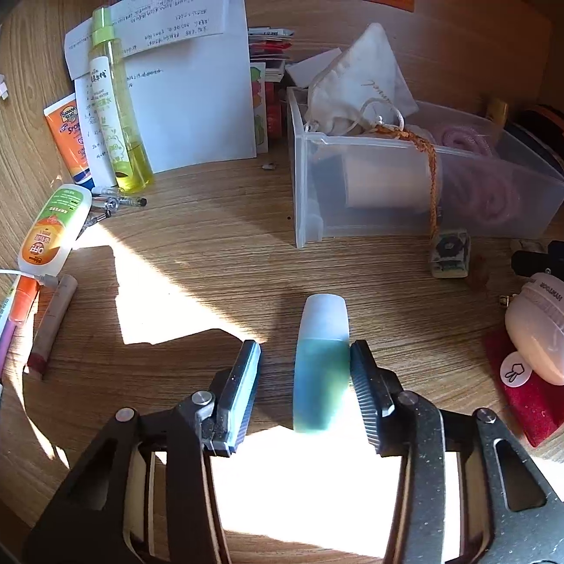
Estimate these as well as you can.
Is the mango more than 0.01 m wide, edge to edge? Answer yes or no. Not in view.
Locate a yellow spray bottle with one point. 119,112
